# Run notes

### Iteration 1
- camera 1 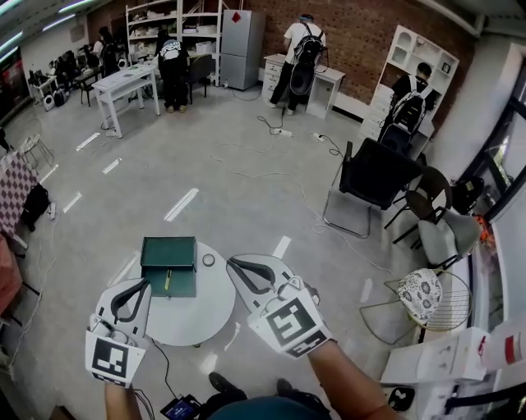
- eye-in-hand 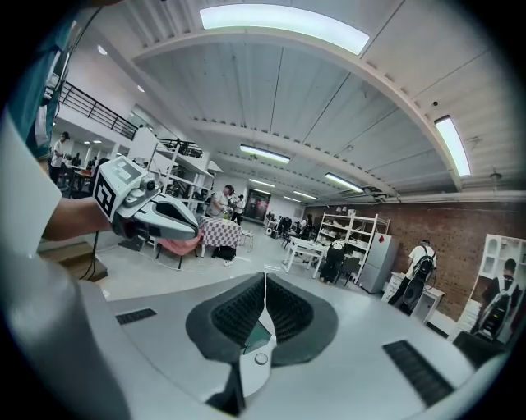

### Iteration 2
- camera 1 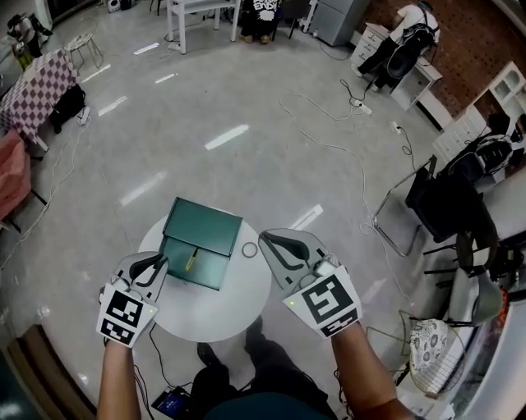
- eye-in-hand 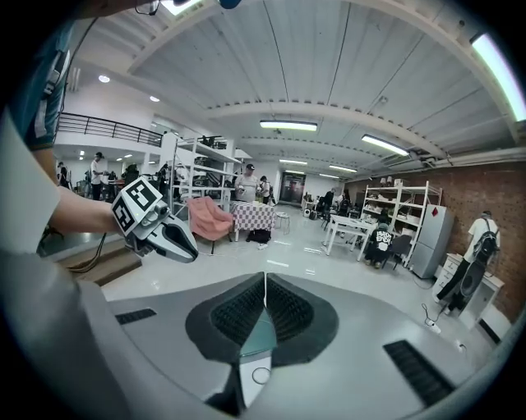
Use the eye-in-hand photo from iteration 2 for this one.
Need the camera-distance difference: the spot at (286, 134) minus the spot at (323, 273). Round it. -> My estimate is 257 cm.
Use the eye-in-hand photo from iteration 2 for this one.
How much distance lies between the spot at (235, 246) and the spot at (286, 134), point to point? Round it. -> That's roughly 521 cm.
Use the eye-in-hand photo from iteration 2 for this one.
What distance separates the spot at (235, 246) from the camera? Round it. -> About 349 cm.
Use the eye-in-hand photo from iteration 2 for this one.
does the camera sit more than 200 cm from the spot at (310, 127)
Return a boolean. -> True
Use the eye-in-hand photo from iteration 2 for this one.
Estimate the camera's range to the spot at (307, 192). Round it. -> Close to 839 cm.
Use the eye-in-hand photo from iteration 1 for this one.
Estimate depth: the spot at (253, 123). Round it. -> That's 332 cm.
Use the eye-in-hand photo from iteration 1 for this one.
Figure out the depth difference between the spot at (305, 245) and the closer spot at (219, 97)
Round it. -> Roughly 146 cm.
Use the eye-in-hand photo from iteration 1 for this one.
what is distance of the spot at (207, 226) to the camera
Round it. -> Somewhere near 347 cm.
